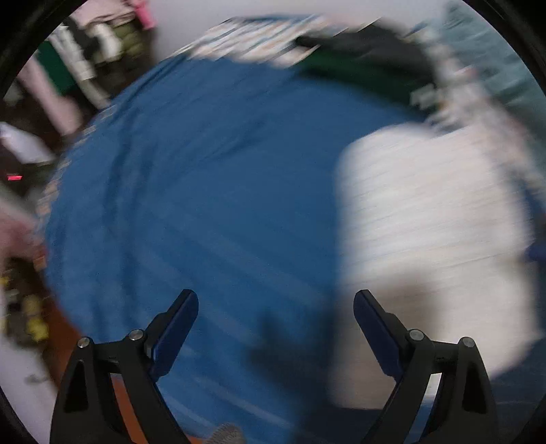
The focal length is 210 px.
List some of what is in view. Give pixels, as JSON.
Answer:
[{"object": "blurred white mass", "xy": [430, 239]}]

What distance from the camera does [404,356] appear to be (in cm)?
6.1
